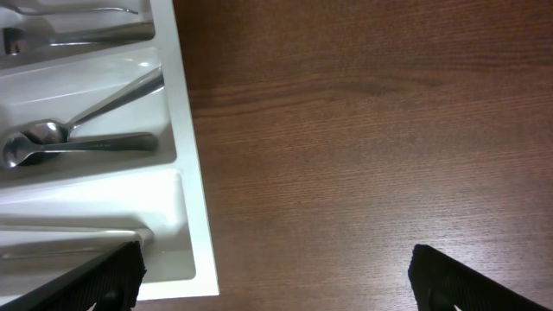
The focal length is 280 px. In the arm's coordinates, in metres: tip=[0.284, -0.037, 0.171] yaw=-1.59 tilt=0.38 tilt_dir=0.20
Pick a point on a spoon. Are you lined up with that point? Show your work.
Spoon: at (18, 148)
Going straight down, the gripper lands at: (290, 179)
Error right in the image ≈ -0.291 m
Error up in the image ≈ 0.027 m
Image right, in the arm's axes = (cos(yaw), sin(yaw)) = (cos(-1.59), sin(-1.59)) = (-0.019, -1.000)
Image up, in the arm's axes = (-sin(yaw), cos(yaw)) = (1.000, -0.019)
Move = error right * image right + error up * image up = -0.291 * (-0.019, -1.000) + 0.027 * (1.000, -0.019) = (0.033, 0.290) m
Goal = tip + move = (0.284, -0.037) + (0.033, 0.290) = (0.317, 0.253) m
Distance to move = sqrt(0.033^2 + 0.290^2) = 0.292 m
Lined up (within 0.02 m)? 0.292 >= 0.02, so no
